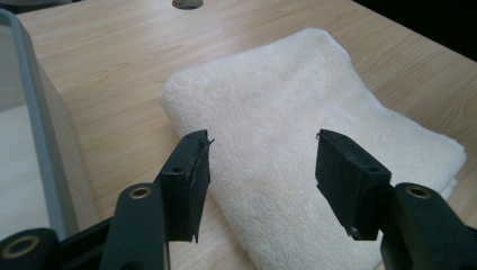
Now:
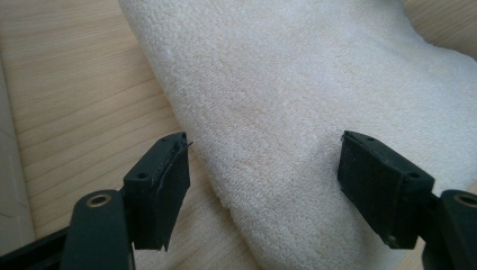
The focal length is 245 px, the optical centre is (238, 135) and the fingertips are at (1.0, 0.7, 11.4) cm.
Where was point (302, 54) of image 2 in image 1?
[290, 135]
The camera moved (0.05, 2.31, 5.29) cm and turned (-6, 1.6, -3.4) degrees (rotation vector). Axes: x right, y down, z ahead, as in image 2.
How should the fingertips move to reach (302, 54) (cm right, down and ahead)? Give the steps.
Same point in image 1: (290, 135)
Lens distortion: small
Without the rotation = (290, 135) rotated by (6, -1.6, 3.4) degrees = (284, 112)
Parallax in y = 112 - 54 = 58 px
Pixels from centre = 112 - 135 = -23 px
Depth = (focal length × move down - pixels from centre × move ahead) / parallax = (245 × 2.31 - (-23) × 5.29) / 58 = (565.95 - (-121.67)) / 58 = 687.62 / 58 = 11.9 cm
Right of the camera = (x - centre x) × depth / focal length = (302 - 238) × 11.9 / 245 = 3.1 cm
Down from the camera = (y - centre y) × depth / focal length = (54 - 135) × 11.9 / 245 = -3.9 cm
From the fingertips = (right, down, depth) - fingertips = (3.1, -3.9, 11.9) - (1.0, 0.7, 11.4) = (2.1, -4.6, 0.5) cm
Between the fingers? no
